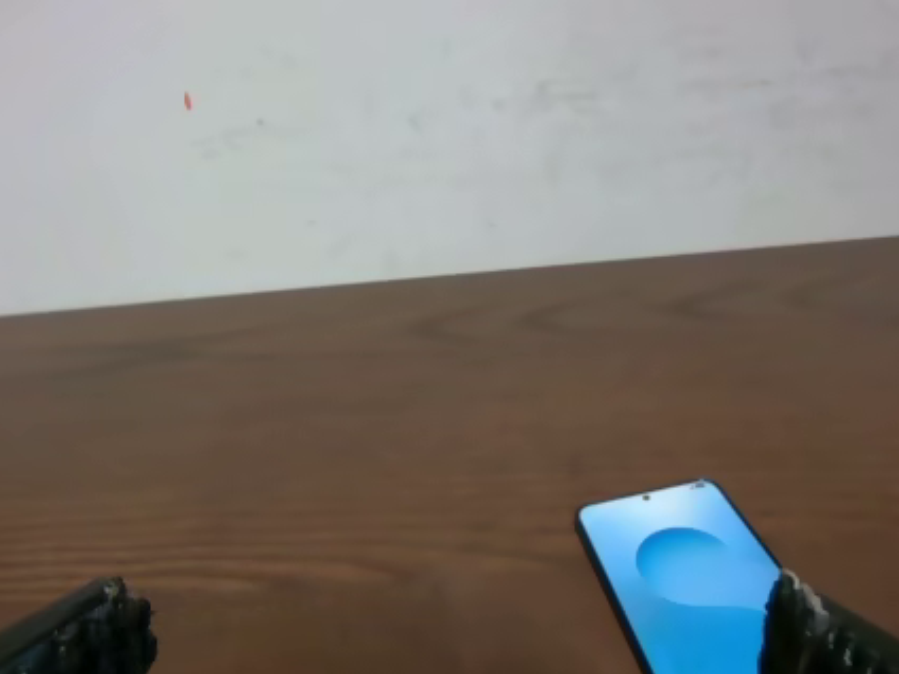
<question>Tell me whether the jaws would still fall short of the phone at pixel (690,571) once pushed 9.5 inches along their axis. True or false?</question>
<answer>false</answer>
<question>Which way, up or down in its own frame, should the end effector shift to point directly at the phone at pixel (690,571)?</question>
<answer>down</answer>
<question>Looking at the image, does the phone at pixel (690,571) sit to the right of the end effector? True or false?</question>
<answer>true</answer>
